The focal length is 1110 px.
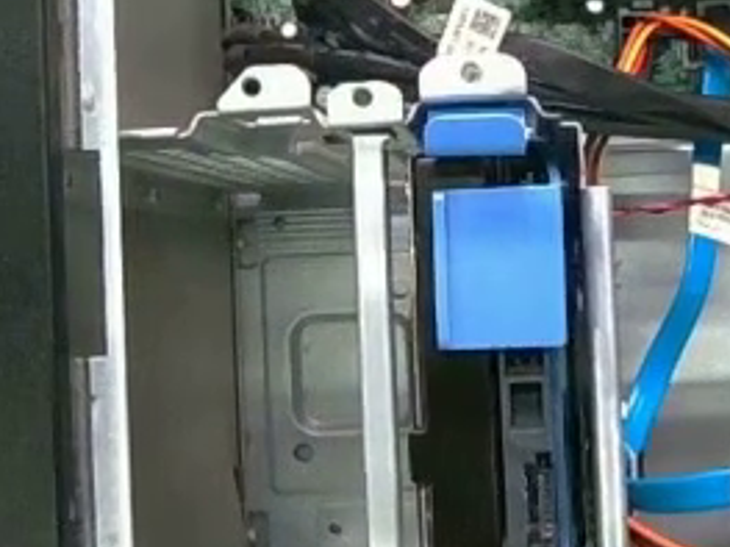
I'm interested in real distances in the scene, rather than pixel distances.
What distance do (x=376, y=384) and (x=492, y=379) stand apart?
0.063 ft

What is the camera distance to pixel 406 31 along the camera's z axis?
0.257 meters

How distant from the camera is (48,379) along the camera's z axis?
0.173m

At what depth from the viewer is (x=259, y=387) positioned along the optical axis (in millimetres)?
343

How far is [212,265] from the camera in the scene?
320 mm

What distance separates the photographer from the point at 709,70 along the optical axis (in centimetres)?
27.3

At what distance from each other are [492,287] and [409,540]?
4.5 cm

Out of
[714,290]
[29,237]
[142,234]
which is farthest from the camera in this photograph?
[714,290]

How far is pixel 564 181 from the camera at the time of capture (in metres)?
0.188

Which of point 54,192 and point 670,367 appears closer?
point 54,192

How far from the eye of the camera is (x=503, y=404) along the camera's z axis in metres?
0.184

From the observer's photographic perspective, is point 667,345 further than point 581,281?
Yes

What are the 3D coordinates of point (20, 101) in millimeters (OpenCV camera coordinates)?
(-51, -26, 173)

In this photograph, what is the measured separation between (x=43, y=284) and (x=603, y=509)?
0.098 metres

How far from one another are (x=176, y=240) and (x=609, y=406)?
13.4 centimetres

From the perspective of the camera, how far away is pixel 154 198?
0.862 ft

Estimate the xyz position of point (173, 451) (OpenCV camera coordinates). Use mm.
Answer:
(-43, 40, 261)

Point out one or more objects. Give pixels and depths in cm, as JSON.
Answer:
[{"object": "disk", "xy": [489, 267], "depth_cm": 17.9}]
